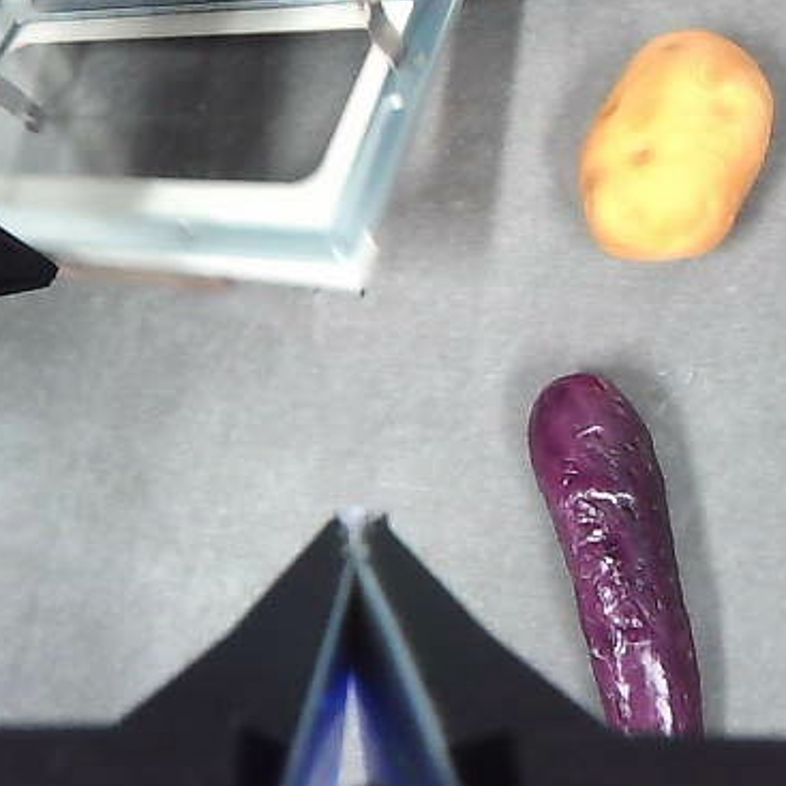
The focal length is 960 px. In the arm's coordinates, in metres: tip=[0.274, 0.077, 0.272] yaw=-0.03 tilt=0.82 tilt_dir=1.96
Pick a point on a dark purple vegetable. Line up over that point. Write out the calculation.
Dark purple vegetable: at (592, 450)
Spot straight below the gripper: (620, 646)
Gap right in the picture ≈ -0.002 m
Gap up in the picture ≈ 0.066 m
Picture right, in the arm's axes = (cos(yaw), sin(yaw)) = (cos(-0.03), sin(-0.03)) = (1.000, -0.030)
Picture up, in the arm's axes = (-sin(yaw), cos(yaw)) = (0.030, 1.000)
Move = gap right × picture right + gap up × picture up = -0.002 × (1.000, -0.030) + 0.066 × (0.030, 1.000) = (0.000, 0.066) m
Goal = tip + move = (0.274, 0.077) + (0.000, 0.066) = (0.274, 0.143) m
Length of the move = √(0.000² + 0.066²) = 0.066 m
Lined up before the move (within 0.02 m)? 0.066 ≥ 0.02, so no
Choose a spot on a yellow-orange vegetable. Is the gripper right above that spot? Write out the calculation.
Yellow-orange vegetable: at (673, 157)
Spot straight below the gripper: (620, 646)
Gap right in the picture ≈ 0.038 m
Gap up in the picture ≈ 0.166 m
Picture right, in the arm's axes = (cos(yaw), sin(yaw)) = (cos(-0.03), sin(-0.03)) = (1.000, -0.030)
Picture up, in the arm's axes = (-sin(yaw), cos(yaw)) = (0.030, 1.000)
Move = gap right × picture right + gap up × picture up = 0.038 × (1.000, -0.030) + 0.166 × (0.030, 1.000) = (0.043, 0.165) m
Goal = tip + move = (0.274, 0.077) + (0.043, 0.165) = (0.317, 0.242) m
Length of the move = √(0.043² + 0.165²) = 0.171 m
Lined up (within 0.02 m)? 0.171 ≥ 0.02, so no
